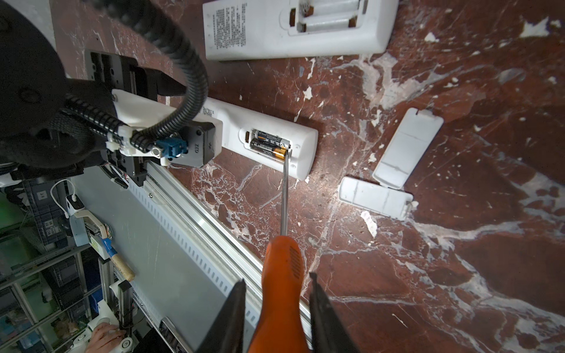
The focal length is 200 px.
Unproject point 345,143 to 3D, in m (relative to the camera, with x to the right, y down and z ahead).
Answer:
(0.066, -0.030, 0.187)

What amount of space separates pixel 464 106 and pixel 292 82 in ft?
0.444

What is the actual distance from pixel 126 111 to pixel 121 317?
0.889m

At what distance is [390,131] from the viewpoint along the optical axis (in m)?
0.166

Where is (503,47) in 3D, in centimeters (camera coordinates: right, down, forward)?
(14.2, -7.6, 12.4)

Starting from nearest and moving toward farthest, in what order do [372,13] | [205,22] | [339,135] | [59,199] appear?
[372,13] < [339,135] < [205,22] < [59,199]

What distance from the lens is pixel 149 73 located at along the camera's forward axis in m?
0.182

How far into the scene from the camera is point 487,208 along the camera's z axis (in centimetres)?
14.8

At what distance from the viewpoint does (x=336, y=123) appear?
18.6cm

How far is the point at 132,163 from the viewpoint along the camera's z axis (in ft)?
0.634

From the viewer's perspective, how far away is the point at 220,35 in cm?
20.2

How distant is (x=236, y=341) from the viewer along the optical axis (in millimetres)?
74

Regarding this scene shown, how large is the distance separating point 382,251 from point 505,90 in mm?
146

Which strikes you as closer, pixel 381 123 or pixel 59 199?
pixel 381 123

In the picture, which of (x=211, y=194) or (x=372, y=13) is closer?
(x=372, y=13)

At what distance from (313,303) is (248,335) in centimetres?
36.3

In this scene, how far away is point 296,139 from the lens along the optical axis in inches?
7.38

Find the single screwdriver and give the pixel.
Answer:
(279, 256)
